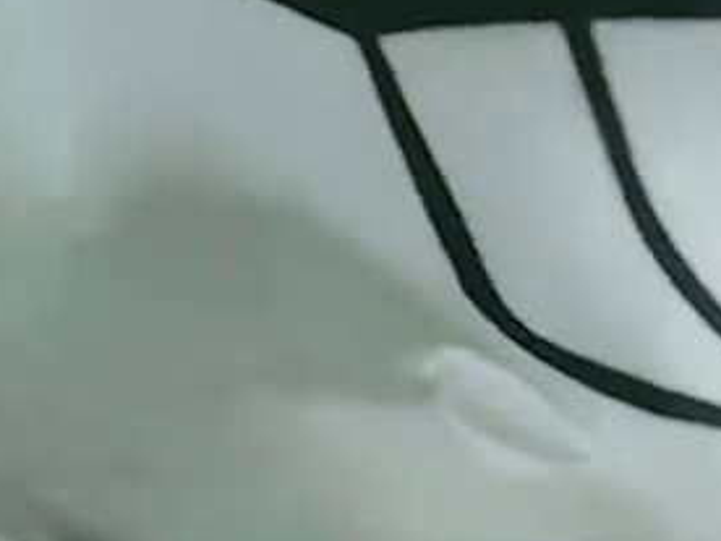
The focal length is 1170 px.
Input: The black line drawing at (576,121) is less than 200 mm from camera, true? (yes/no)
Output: Yes.
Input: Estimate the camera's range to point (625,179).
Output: 137 mm.
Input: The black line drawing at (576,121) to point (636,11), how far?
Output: 12 mm.
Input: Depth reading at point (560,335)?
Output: 142 mm.
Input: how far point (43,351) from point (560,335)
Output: 61 mm.
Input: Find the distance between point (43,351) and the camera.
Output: 135 mm.
